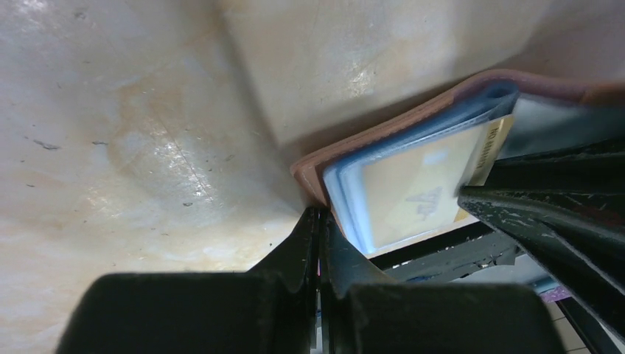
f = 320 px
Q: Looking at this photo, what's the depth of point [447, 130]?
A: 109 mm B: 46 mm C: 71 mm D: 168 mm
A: A
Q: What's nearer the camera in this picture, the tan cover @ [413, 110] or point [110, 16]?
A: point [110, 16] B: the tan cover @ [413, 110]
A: A
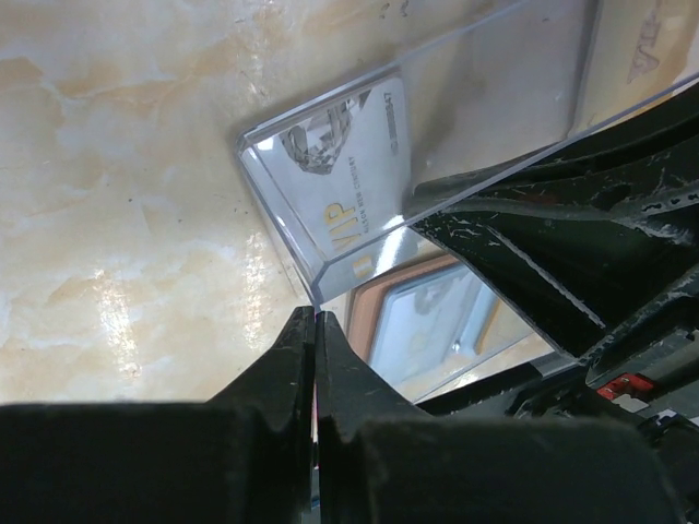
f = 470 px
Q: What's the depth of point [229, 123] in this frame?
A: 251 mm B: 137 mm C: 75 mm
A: B
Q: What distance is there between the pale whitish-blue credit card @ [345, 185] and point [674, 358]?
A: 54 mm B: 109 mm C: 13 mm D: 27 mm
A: B
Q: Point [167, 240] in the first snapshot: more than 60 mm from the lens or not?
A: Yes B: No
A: A
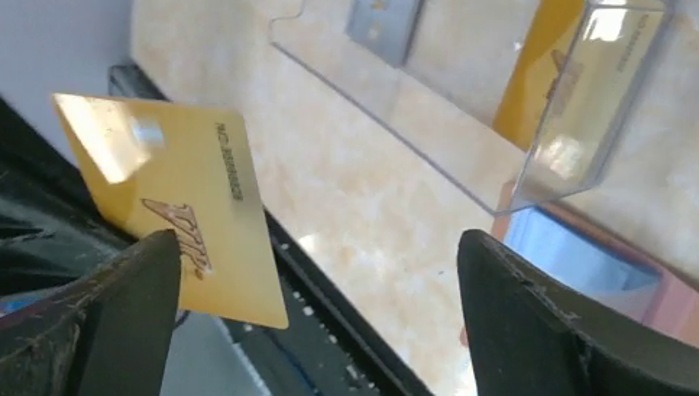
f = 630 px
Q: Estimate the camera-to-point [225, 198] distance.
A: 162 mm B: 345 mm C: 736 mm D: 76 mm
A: A
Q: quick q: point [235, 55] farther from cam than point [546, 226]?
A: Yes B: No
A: A
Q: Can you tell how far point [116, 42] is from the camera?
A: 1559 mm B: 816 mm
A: B
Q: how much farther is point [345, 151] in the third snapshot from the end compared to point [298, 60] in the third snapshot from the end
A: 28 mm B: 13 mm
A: A
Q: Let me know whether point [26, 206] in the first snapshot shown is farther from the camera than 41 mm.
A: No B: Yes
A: B
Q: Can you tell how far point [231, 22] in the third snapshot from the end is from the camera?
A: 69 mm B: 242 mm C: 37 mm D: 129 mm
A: A
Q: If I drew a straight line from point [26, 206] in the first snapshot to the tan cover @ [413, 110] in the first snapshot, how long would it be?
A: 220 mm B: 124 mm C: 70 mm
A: B
